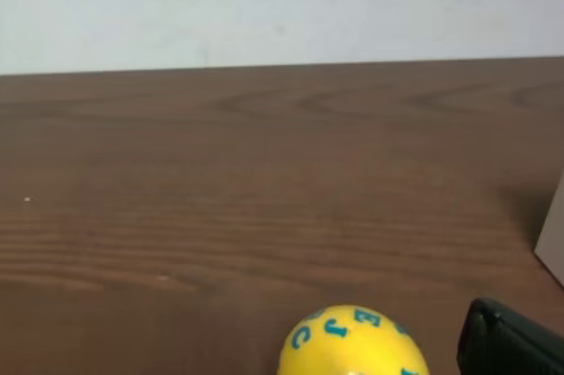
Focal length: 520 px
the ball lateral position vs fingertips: Right: 5.8 cm
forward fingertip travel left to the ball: 7.0 cm
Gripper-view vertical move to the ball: Down
